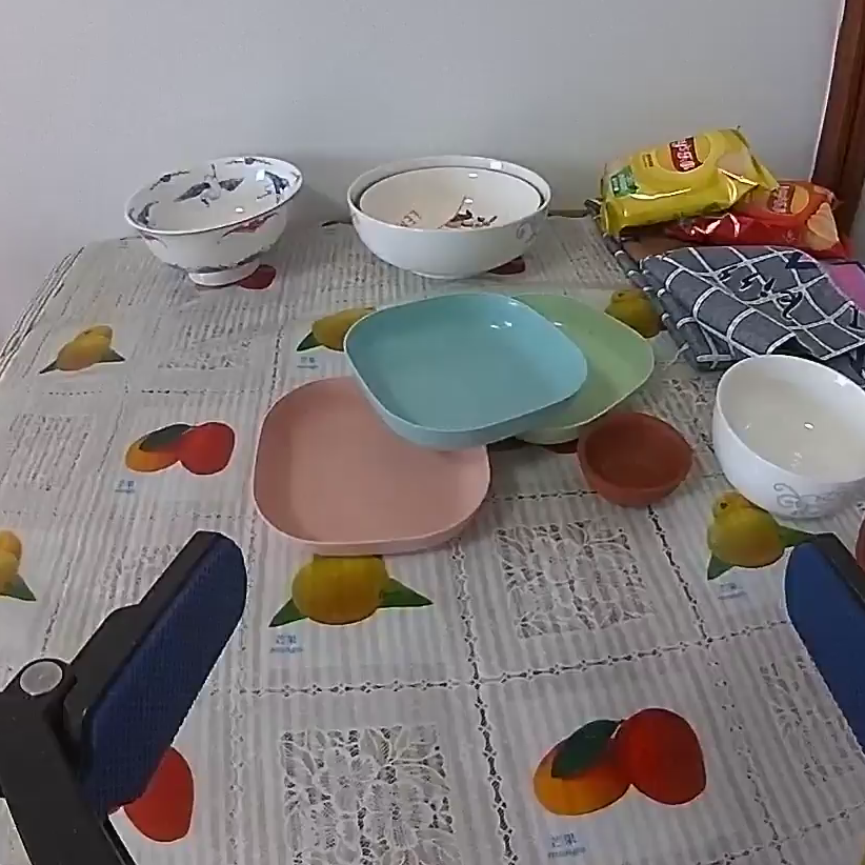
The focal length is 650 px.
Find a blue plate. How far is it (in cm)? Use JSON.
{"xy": [461, 369], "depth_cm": 43.9}
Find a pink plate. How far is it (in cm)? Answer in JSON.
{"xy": [338, 484], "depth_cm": 38.8}
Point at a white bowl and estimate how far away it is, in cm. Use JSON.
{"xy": [800, 437], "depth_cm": 42.2}
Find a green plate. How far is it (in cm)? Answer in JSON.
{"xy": [619, 360], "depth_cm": 49.0}
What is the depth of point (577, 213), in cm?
74.2
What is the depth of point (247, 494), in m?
0.381
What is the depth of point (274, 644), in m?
0.298
